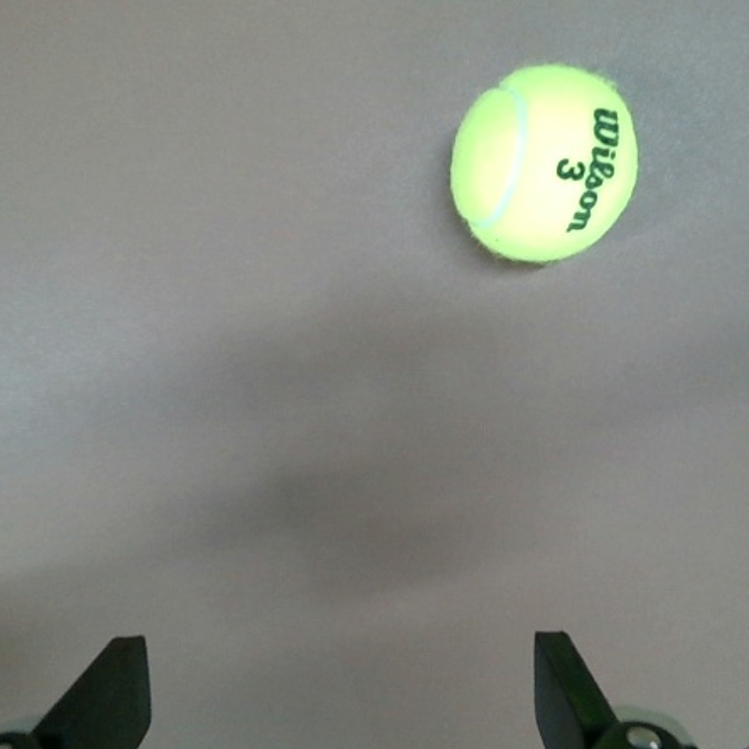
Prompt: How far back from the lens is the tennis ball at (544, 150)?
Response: 22 cm

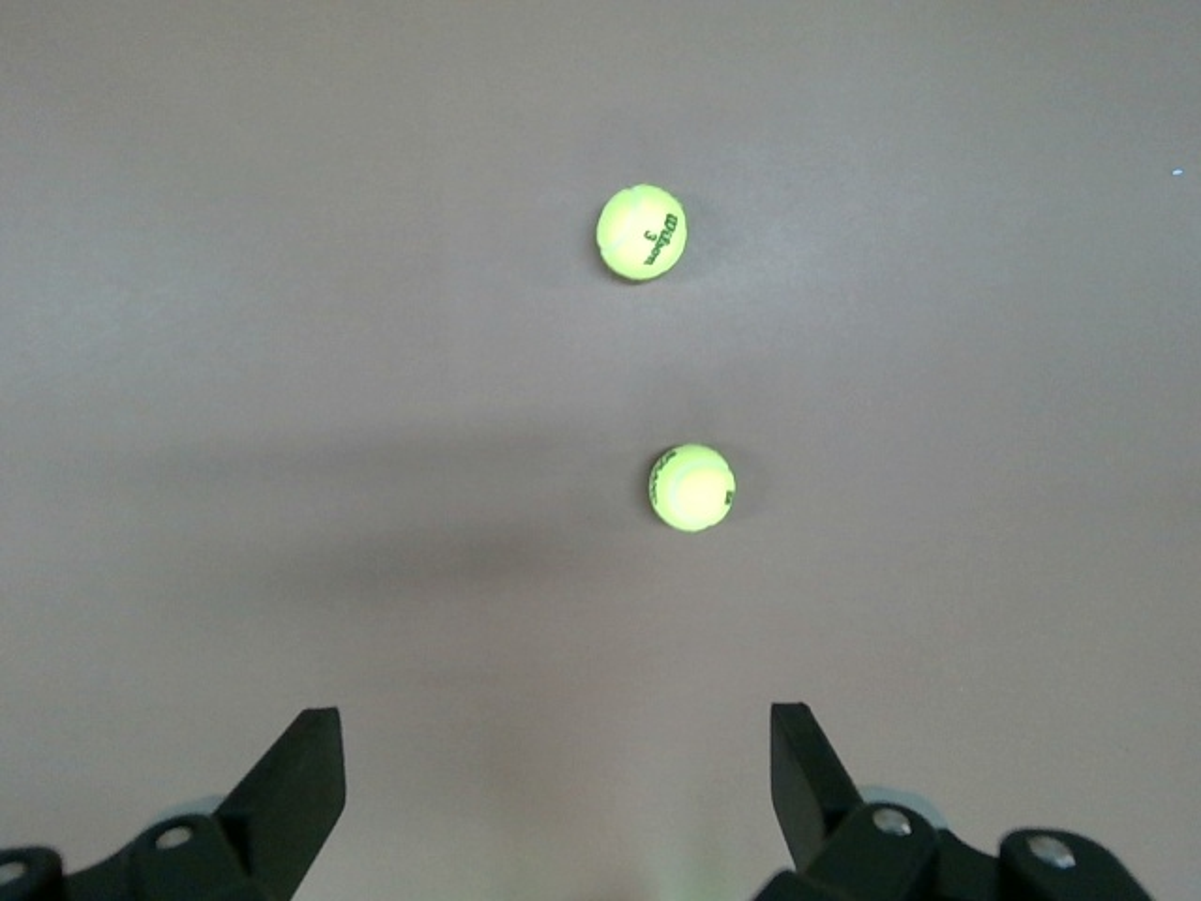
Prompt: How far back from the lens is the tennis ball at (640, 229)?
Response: 52 cm

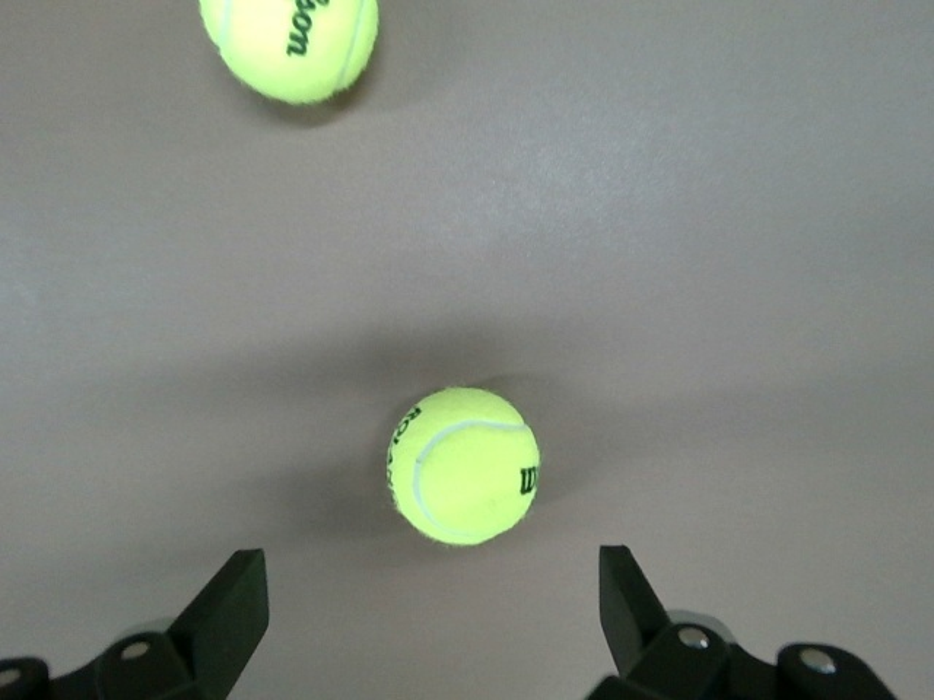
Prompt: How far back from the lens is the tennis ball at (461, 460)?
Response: 23 cm

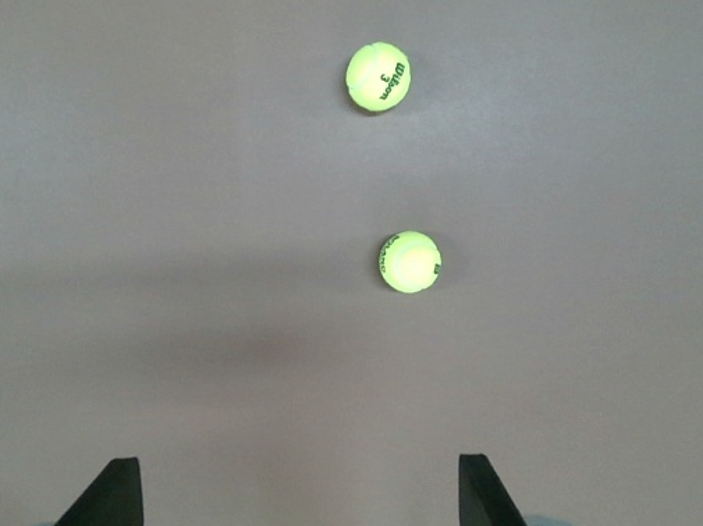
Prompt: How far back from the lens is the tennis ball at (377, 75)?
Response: 54 cm

